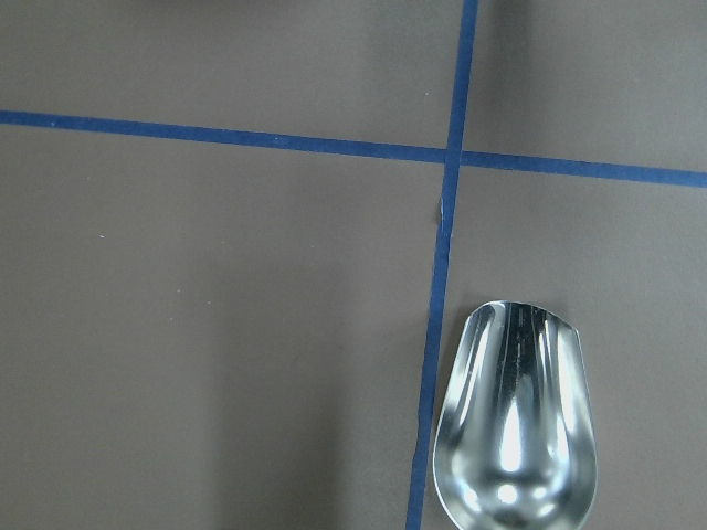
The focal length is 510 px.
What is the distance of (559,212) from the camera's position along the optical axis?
1.126ft

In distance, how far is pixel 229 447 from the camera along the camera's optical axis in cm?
35.6

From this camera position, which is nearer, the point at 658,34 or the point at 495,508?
the point at 495,508

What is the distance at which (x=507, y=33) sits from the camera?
1.140 feet

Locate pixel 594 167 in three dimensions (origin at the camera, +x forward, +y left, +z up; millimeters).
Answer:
(342, -162, 64)

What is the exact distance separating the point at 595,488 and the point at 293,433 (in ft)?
0.646

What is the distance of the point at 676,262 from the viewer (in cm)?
33.8

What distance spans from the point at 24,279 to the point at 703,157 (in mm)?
479

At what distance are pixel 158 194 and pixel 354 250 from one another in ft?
0.476

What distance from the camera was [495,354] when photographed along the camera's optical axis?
332 mm

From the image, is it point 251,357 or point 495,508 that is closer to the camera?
point 495,508

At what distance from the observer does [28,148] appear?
0.370 metres

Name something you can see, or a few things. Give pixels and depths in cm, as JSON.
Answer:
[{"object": "metal scoop", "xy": [516, 425], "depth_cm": 32.5}]

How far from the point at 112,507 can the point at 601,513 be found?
338 millimetres

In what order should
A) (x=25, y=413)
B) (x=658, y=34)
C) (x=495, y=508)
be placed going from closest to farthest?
(x=495, y=508) < (x=658, y=34) < (x=25, y=413)

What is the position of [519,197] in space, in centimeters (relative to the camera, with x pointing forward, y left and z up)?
(34.5, -11.2, 4.5)

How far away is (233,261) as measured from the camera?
0.358 metres

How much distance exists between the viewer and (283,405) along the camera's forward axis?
35.4cm
